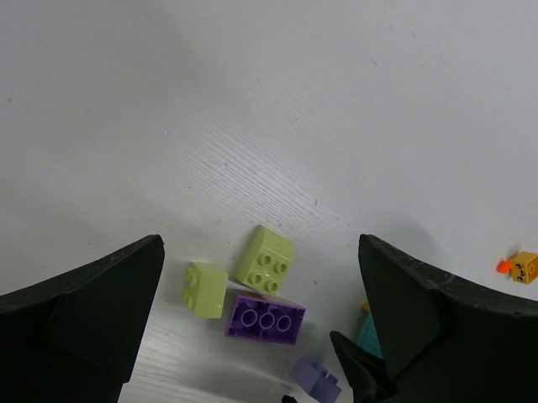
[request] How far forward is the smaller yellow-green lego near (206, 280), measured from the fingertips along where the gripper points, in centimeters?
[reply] 2 cm
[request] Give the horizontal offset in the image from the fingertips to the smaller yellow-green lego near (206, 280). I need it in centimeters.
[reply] 4 cm left
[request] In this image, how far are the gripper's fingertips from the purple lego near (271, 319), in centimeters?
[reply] 13 cm
